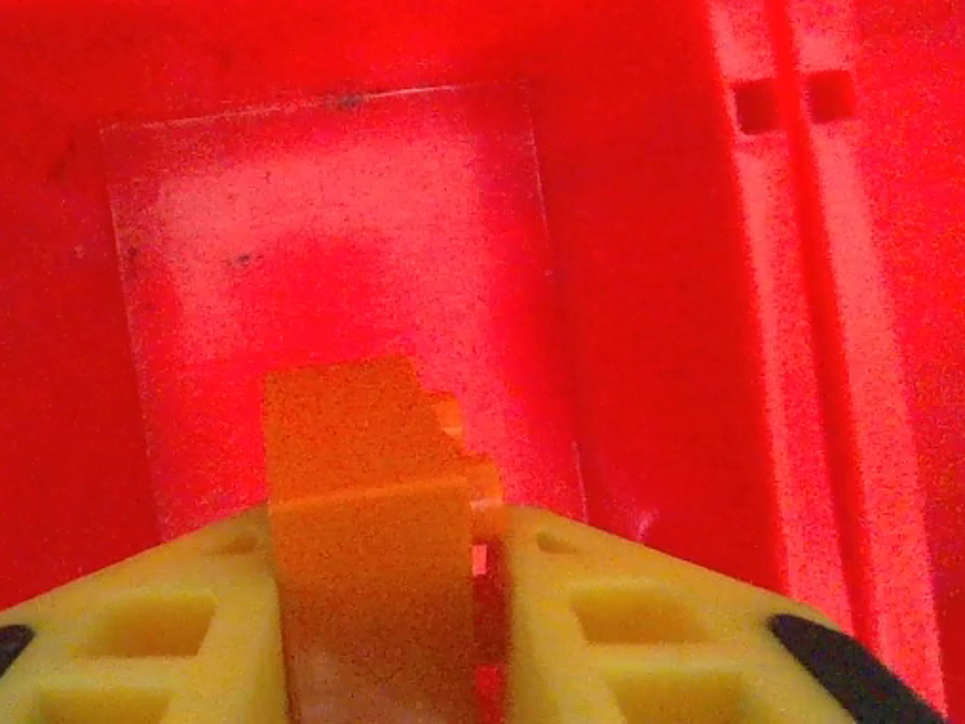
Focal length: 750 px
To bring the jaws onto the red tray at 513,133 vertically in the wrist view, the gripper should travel 2.5 cm up.
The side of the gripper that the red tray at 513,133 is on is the right.
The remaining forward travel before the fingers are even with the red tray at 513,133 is 9.9 cm.
